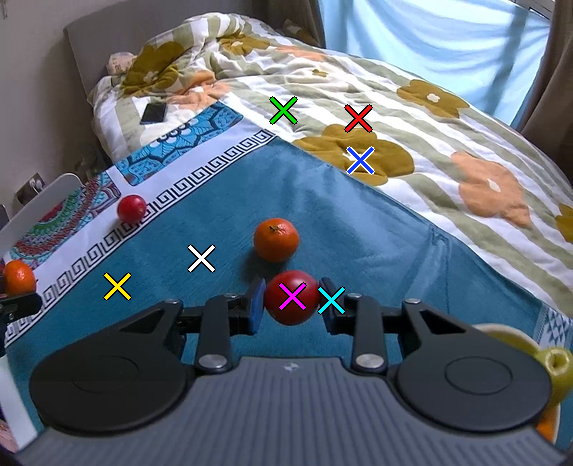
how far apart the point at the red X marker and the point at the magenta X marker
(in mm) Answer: 725 millimetres.
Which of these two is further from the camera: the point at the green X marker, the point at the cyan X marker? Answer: The point at the green X marker.
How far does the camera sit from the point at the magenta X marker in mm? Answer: 119 millimetres.
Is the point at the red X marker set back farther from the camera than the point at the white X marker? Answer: Yes.
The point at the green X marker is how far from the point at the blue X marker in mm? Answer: 305 millimetres.
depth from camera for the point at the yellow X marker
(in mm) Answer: 199 millimetres.
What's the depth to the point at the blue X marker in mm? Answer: 605 millimetres.
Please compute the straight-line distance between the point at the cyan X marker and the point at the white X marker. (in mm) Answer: 150 millimetres.
